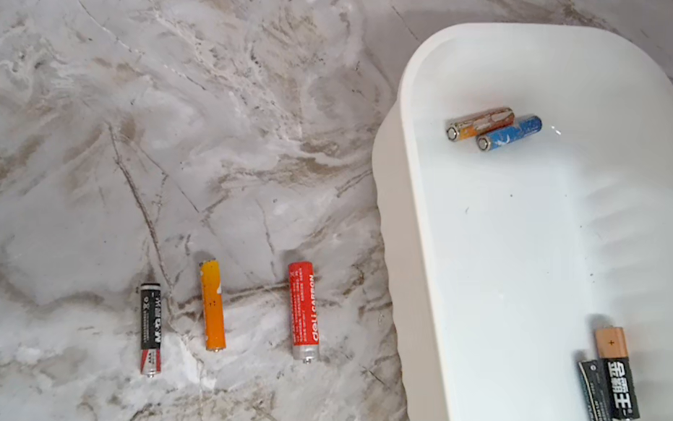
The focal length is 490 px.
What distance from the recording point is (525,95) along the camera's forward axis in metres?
0.327

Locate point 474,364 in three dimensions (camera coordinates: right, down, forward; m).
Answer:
(0.075, 0.082, 0.284)

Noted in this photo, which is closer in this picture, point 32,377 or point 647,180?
point 32,377

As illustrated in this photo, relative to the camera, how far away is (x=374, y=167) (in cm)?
28.3

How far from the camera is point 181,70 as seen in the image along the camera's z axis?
27.6 centimetres

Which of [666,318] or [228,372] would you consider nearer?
[228,372]

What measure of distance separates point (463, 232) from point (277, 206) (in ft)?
0.373

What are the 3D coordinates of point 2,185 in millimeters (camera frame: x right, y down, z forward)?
(-170, -12, 226)

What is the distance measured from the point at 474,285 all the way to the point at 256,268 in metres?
0.129

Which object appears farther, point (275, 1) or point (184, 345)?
point (275, 1)

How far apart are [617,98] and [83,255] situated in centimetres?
30.6

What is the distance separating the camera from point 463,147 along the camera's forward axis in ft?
1.056

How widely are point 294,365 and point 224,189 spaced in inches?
3.80

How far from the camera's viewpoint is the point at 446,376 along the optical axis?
0.673ft

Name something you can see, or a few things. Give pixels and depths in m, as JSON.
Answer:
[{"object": "orange battery", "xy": [212, 306], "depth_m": 0.236}, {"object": "gold-ended black battery", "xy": [596, 398], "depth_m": 0.294}, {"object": "red battery", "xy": [302, 311], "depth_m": 0.247}]

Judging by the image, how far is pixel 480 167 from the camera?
32.2 cm

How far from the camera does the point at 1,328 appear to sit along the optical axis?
209 millimetres

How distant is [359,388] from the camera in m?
0.259
